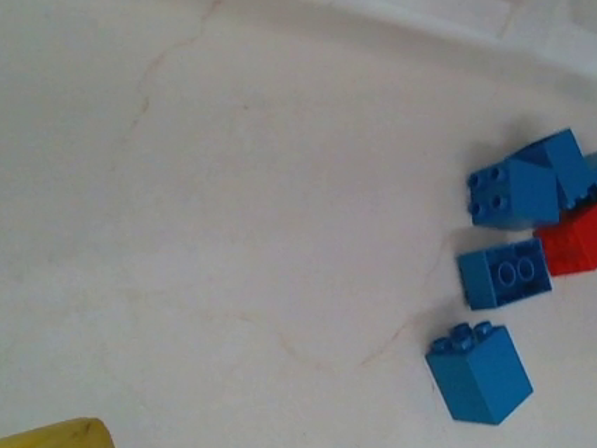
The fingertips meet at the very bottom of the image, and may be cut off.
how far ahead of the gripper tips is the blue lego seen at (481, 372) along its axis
14.0 centimetres
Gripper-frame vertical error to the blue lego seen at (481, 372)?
9.8 centimetres down
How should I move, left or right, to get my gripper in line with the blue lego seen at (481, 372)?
right
